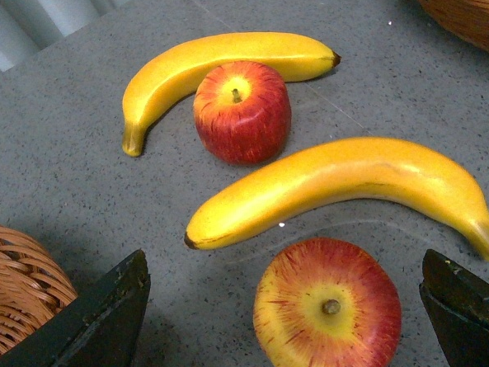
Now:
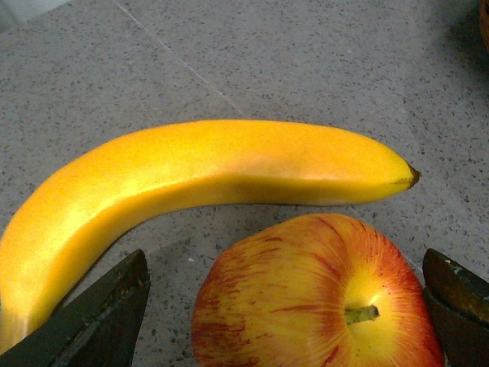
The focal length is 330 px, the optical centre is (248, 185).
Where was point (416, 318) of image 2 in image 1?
moved
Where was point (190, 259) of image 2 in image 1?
hidden
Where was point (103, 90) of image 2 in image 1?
[170, 35]
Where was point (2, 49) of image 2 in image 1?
[113, 19]
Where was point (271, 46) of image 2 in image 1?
[271, 4]
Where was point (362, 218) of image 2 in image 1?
[312, 88]
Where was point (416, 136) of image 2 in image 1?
[354, 47]
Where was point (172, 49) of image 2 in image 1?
[210, 11]
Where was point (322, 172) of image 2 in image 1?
[280, 53]
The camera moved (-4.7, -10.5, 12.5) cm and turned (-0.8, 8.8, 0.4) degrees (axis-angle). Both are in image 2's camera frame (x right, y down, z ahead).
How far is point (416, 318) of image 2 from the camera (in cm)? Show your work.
Same point in image 1: it moved, so can't triangulate
Depth by eye ≈ 8.8 cm
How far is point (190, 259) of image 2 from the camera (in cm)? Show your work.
Same point in image 1: hidden, so can't triangulate
Depth by eye ≈ 15.4 cm
